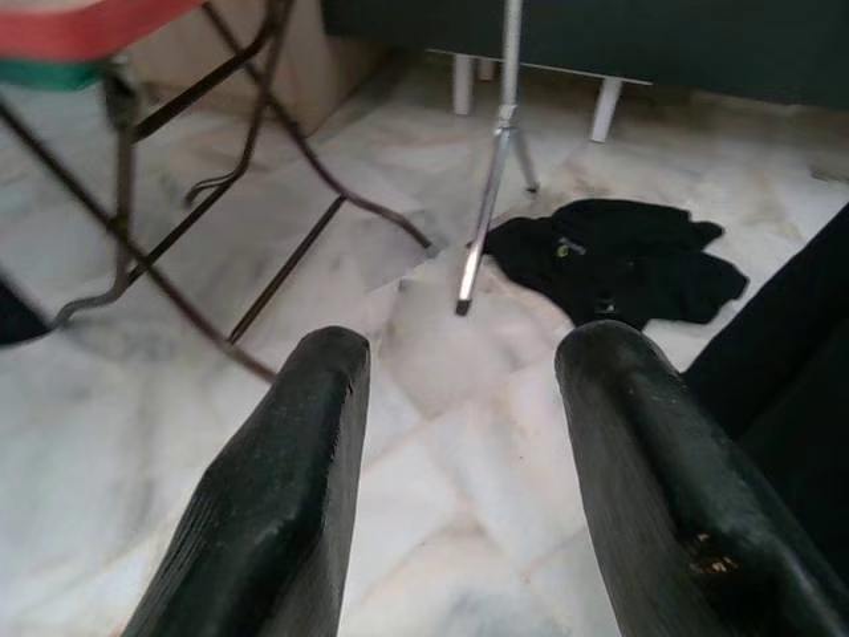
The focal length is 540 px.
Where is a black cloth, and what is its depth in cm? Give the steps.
Location: (608, 279)
Edges: (492, 255), (738, 271)
Size in pixels = √((738 - 492)² + (271 - 255)²) = 247 px
True size ≈ 47.8 cm
Depth = focal length · true size / size in pixels = 540 · 47.8 / 247 = 104.5 cm
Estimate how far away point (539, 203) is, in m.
1.23
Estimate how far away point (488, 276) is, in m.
1.08
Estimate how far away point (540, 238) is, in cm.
110.1
